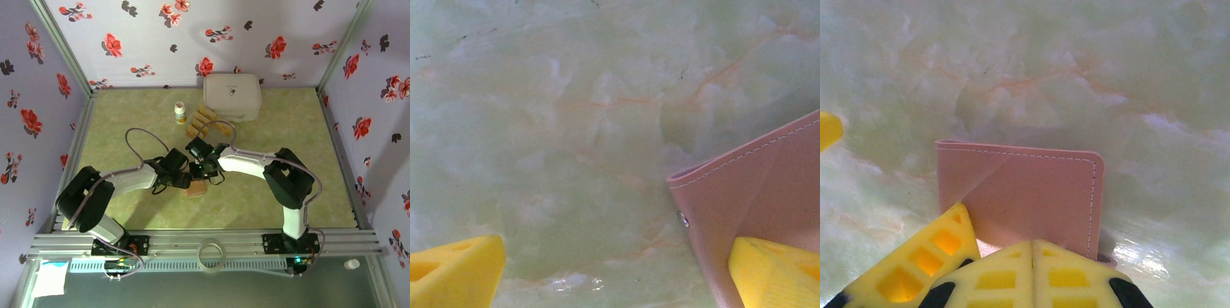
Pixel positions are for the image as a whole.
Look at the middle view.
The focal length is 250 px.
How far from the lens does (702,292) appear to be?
99 mm

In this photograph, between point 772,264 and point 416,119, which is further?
point 416,119

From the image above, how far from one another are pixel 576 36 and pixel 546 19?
0.042 ft

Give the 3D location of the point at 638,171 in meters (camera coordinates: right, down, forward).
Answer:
(0.009, 0.007, 0.097)

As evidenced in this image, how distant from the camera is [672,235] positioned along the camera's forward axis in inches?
3.86

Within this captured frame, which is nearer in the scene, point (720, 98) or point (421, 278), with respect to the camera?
point (421, 278)

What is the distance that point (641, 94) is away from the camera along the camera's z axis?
3.74 inches

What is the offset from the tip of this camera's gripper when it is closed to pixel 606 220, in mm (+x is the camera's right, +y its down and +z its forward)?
(-4, -4, 2)

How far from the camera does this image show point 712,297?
99mm

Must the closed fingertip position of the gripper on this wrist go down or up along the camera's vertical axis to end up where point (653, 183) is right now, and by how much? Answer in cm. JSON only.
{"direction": "up", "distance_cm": 1.9}

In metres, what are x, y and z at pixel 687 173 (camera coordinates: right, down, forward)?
(0.026, 0.007, 0.090)

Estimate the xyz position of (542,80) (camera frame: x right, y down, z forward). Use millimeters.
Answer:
(-27, -28, 94)

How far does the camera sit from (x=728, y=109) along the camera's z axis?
0.096 metres

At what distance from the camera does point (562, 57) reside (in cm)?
9.4

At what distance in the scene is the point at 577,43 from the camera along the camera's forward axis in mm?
94

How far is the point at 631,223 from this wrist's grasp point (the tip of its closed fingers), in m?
0.007

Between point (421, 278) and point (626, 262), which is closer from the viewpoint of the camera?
point (421, 278)

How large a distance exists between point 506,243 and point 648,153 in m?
0.065

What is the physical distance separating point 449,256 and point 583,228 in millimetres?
44

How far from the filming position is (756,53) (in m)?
0.095

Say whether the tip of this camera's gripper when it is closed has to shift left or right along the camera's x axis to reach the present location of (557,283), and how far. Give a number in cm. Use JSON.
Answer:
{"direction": "left", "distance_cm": 2.4}

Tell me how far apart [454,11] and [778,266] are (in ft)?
0.449

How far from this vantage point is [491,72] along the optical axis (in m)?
0.094

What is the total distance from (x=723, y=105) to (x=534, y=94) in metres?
0.072
